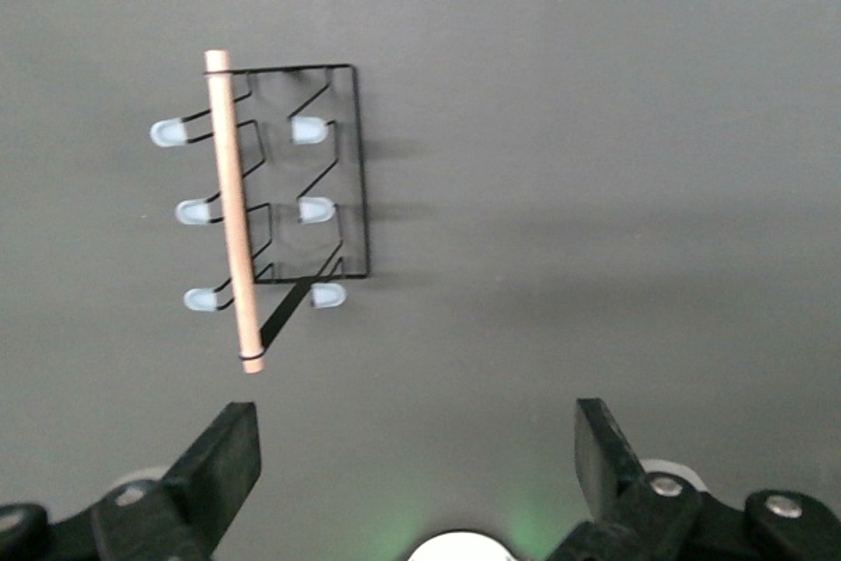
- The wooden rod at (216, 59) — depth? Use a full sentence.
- The distance between the lens and the wooden rod is 14.7 inches.
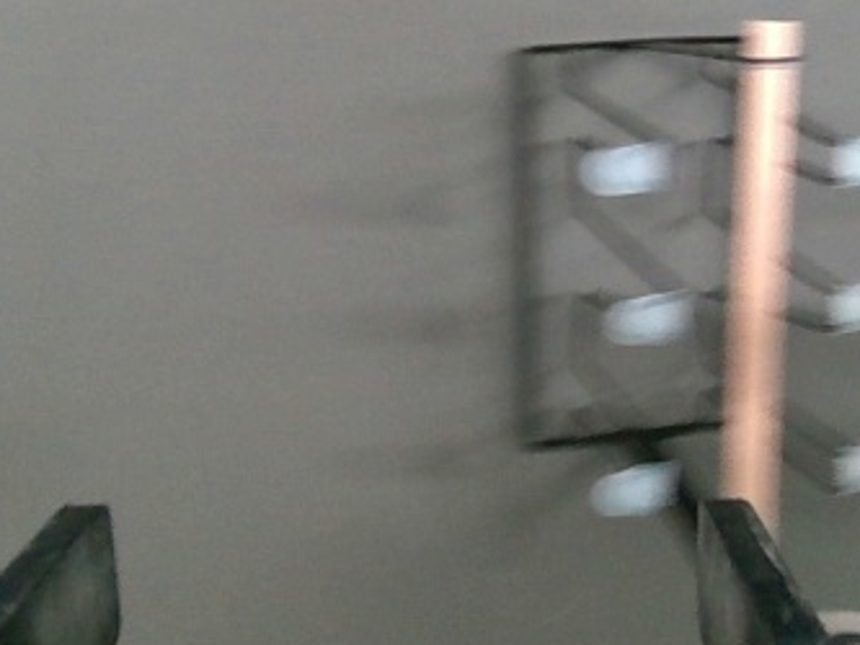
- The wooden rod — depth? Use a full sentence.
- The distance between the lens and the wooden rod is 15.0 inches.
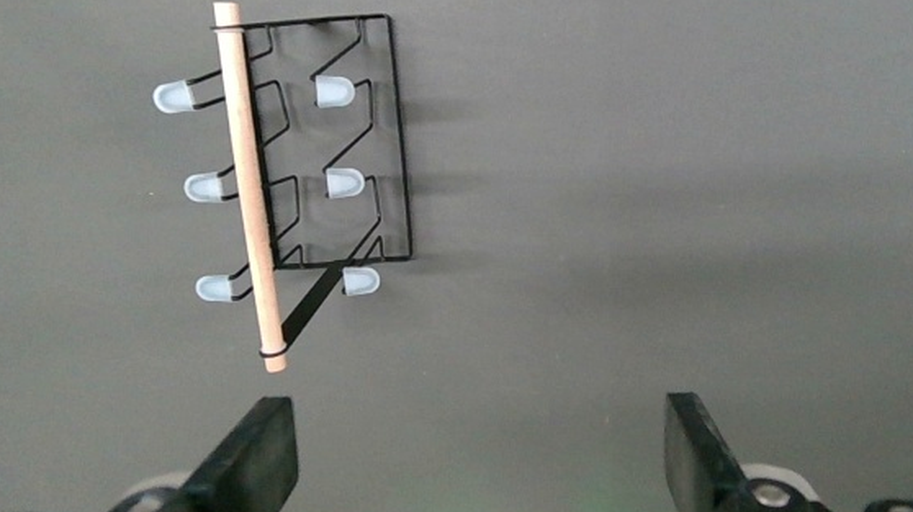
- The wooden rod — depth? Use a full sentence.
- The distance between the lens and the wooden rod is 15.0 inches.
